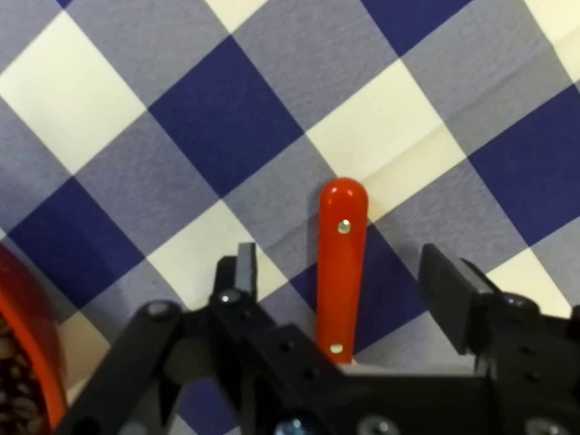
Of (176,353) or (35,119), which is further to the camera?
(35,119)

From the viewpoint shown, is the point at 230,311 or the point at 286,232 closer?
the point at 230,311

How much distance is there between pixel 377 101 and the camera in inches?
6.52

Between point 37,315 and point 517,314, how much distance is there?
14.7cm

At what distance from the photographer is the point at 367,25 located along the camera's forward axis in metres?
0.16

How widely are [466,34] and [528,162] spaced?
0.173 feet

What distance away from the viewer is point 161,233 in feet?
0.59

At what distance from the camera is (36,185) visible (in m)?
0.17

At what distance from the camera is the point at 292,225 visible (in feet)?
0.59

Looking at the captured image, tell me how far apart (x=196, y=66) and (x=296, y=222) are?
71 mm

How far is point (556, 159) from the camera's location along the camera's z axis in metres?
0.17

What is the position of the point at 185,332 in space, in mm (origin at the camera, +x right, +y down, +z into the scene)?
(-27, 29, 110)

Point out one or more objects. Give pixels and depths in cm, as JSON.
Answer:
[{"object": "spoon", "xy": [344, 202], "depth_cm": 16.4}]

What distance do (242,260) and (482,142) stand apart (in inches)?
3.92

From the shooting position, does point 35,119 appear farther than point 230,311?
Yes

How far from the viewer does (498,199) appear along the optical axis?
177 mm

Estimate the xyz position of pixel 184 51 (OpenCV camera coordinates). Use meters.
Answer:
(-0.039, -0.061, 0.159)

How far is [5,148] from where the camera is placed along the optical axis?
169 mm
